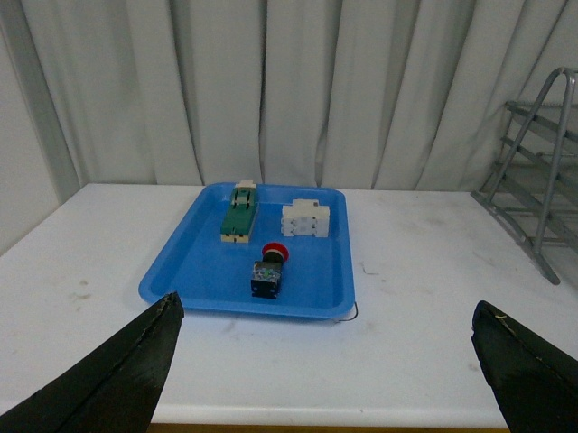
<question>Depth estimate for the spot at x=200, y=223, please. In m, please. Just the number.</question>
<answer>0.599</answer>
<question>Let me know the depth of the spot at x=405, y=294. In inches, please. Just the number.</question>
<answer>18.8</answer>
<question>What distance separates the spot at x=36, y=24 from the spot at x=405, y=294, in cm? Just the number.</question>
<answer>68.9</answer>
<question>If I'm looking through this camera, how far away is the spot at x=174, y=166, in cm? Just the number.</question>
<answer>69.7</answer>
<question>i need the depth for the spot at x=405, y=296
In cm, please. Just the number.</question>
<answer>47.5</answer>
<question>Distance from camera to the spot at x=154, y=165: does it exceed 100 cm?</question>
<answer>nope</answer>
